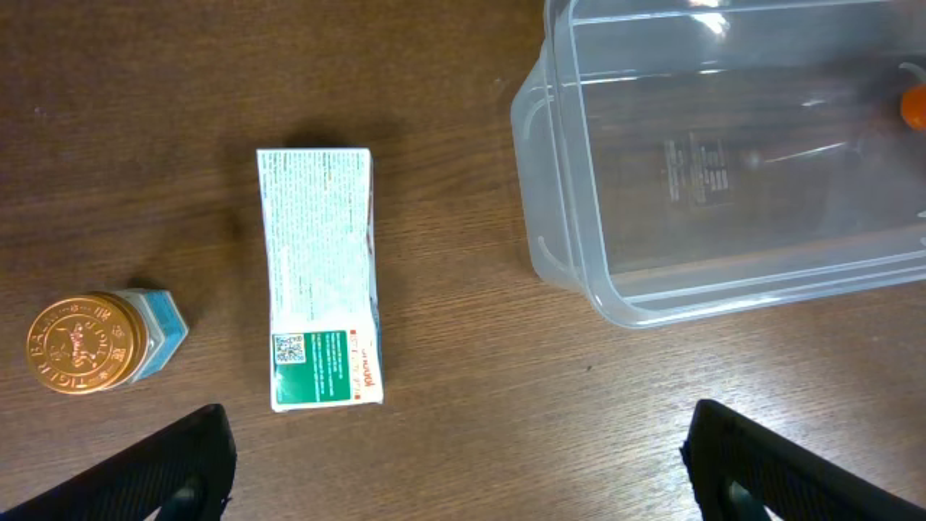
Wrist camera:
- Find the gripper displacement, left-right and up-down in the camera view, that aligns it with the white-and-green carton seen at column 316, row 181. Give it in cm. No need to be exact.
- Left: 7 cm and up: 1 cm
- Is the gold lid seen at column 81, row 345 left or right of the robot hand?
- Left
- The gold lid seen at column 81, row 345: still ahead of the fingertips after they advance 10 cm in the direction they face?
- No
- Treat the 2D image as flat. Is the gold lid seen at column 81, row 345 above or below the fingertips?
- Above
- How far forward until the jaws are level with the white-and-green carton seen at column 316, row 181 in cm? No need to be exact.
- ~14 cm
